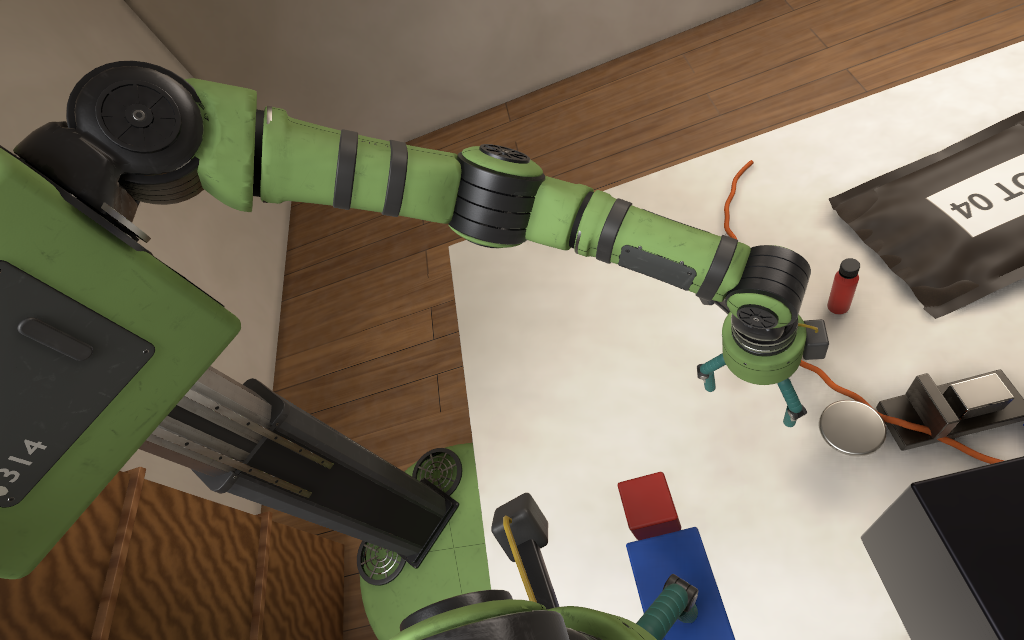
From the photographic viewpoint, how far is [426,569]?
51.06 inches

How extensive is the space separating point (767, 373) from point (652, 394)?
233 millimetres

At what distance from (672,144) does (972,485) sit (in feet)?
6.420

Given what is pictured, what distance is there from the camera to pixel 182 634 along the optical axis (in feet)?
3.498

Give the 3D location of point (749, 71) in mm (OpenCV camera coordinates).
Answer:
(899, -941, 2120)

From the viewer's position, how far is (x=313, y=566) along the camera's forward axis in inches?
58.72

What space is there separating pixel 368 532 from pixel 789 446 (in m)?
0.802

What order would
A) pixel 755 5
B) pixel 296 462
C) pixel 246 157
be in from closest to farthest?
pixel 246 157 < pixel 296 462 < pixel 755 5

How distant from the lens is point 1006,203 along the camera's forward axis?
2.486 feet

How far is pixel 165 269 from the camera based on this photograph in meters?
0.463

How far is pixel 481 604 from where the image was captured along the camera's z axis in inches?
6.37

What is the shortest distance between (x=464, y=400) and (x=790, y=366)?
1.284 meters

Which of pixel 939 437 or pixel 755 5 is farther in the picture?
pixel 755 5

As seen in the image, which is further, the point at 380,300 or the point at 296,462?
the point at 380,300

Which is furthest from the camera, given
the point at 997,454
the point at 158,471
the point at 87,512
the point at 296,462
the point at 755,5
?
the point at 755,5

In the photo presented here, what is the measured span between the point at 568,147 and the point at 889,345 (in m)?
1.669

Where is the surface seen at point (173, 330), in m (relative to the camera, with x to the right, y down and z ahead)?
(-0.291, 0.009, 0.482)

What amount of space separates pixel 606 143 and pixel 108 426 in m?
1.993

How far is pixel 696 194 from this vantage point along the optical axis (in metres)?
0.972

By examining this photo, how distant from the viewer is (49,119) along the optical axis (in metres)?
1.508

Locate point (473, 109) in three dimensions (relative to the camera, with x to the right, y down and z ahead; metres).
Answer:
(-0.172, -0.942, 2.507)

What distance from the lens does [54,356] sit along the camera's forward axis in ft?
1.372

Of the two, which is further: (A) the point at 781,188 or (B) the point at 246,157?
(A) the point at 781,188
